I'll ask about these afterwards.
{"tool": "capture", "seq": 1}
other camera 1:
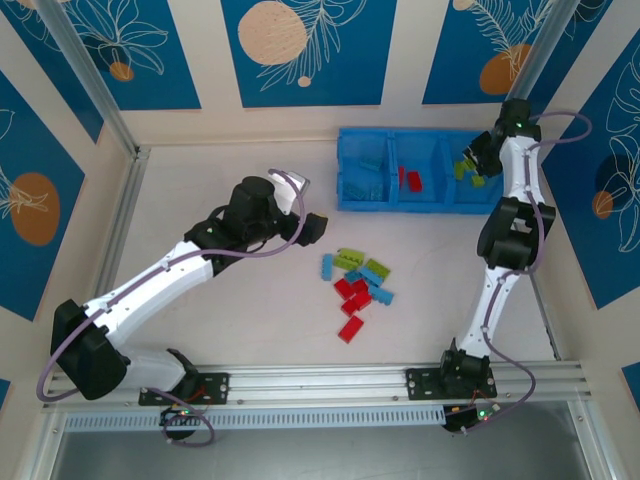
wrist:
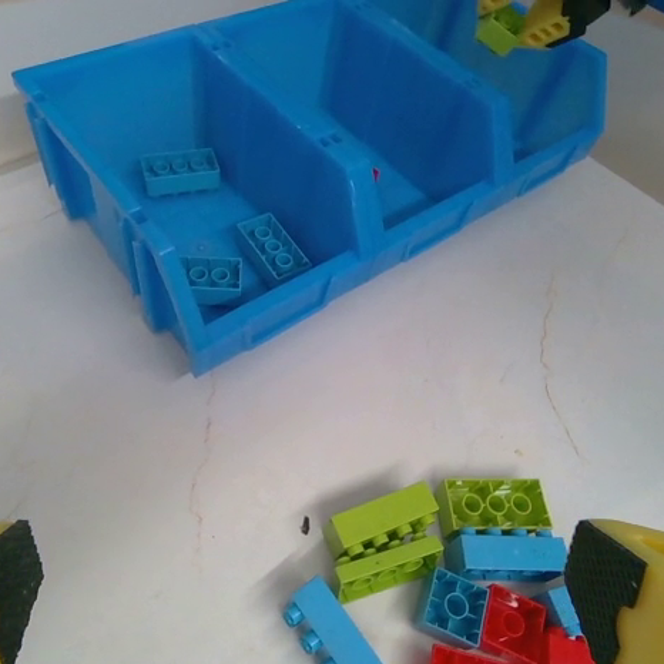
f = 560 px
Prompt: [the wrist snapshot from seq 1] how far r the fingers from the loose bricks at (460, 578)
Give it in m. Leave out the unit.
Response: 0.262

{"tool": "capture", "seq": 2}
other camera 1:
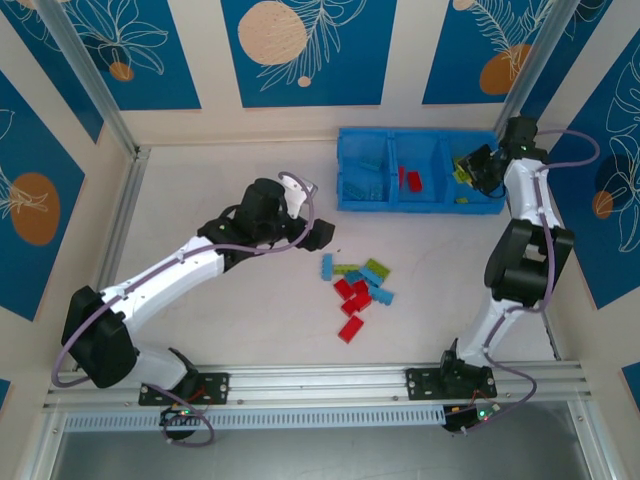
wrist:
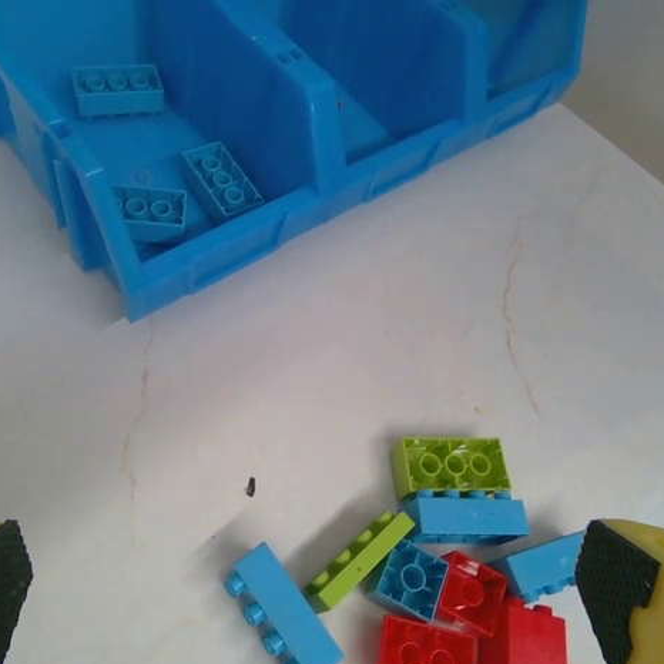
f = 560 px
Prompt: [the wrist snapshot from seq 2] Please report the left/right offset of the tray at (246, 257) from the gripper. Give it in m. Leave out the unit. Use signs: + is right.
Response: -0.032

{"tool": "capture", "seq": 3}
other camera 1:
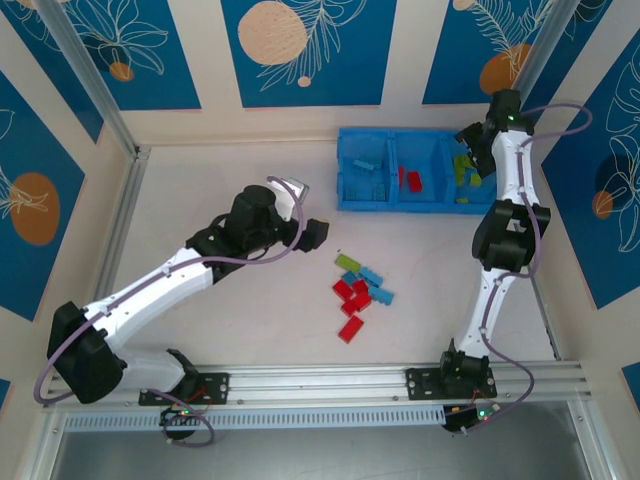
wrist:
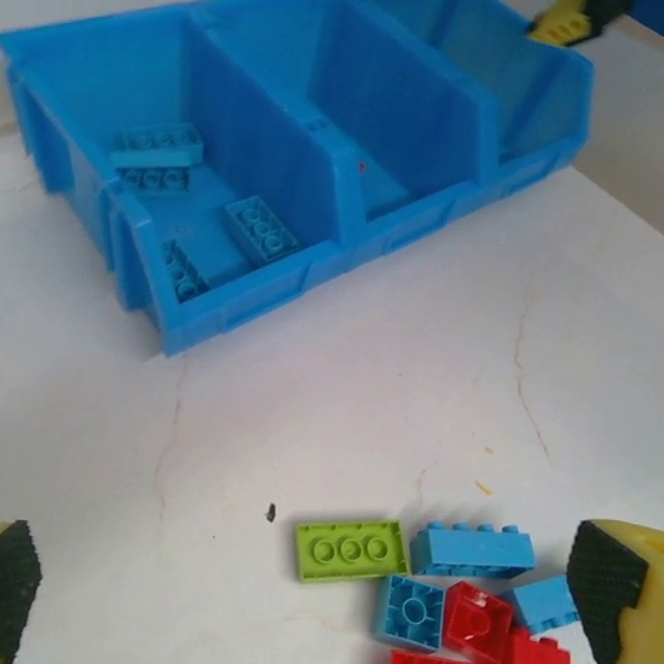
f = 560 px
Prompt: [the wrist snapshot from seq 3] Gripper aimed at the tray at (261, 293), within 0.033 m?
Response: no

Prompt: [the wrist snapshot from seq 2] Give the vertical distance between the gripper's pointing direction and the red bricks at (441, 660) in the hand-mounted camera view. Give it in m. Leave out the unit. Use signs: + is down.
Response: 0.187

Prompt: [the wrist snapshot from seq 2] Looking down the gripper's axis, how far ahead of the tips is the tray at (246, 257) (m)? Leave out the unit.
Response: 0.279

